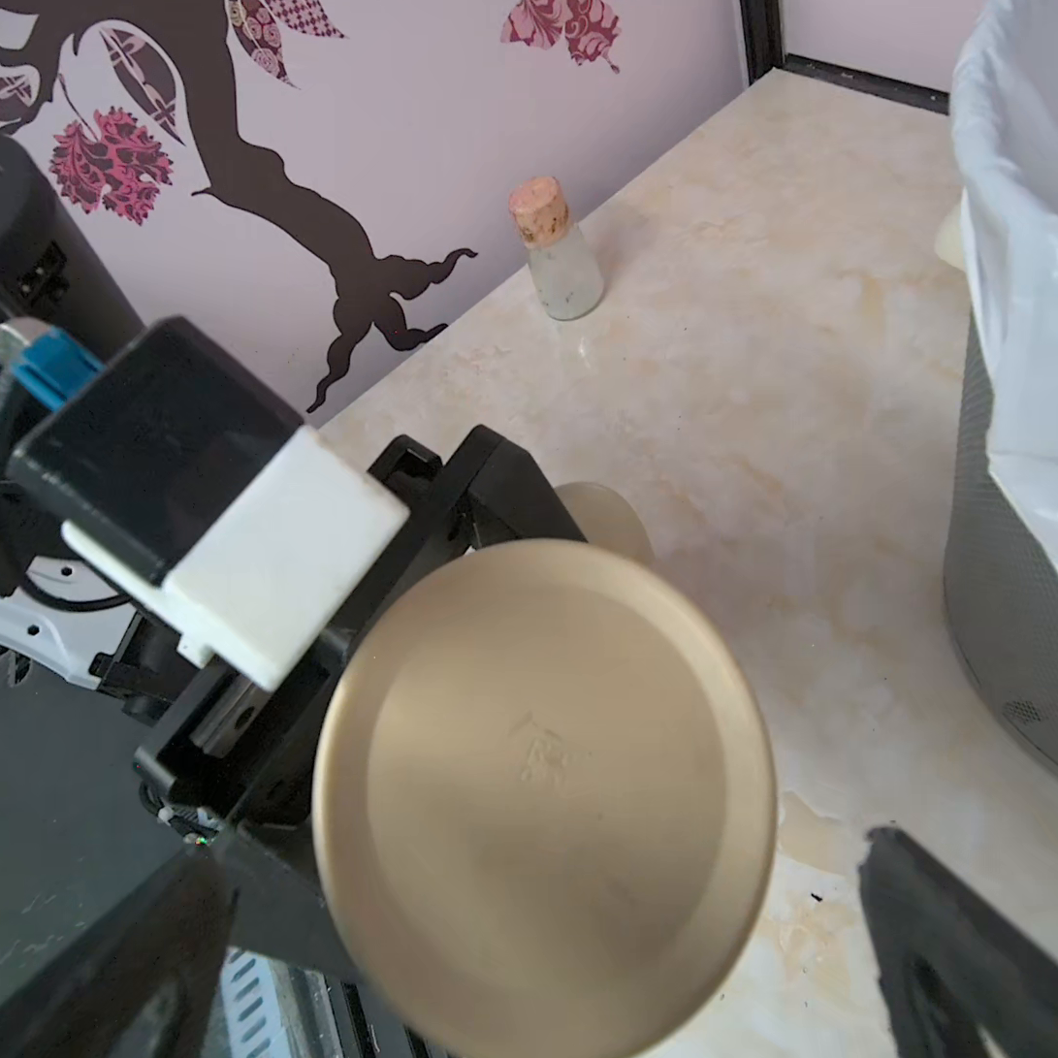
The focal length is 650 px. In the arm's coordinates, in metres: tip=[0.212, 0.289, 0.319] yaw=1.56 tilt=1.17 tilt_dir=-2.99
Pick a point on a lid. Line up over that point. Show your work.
Lid: pixel (544, 799)
Spot straight below the gripper: (586, 900)
Error right in the image ~ -0.006 m
Error up in the image ~ 0.015 m
Image right, in the arm's axes = (cos(yaw), sin(yaw)) = (cos(1.56), sin(1.56)) = (0.011, 1.000)
Image up, in the arm's axes = (-sin(yaw), cos(yaw)) = (-1.000, 0.011)
Move = error right * image right + error up * image up = -0.006 * (0.011, 1.000) + 0.015 * (-1.000, 0.011) = (-0.015, -0.006) m
Target = tip + move = (0.212, 0.289) + (-0.015, -0.006) = (0.197, 0.283) m
Distance to move = sqrt((-0.015)**2 + (-0.006)**2) = 0.016 m
Lined up to begin with (within 0.02 m)? 0.016 < 0.02, so yes
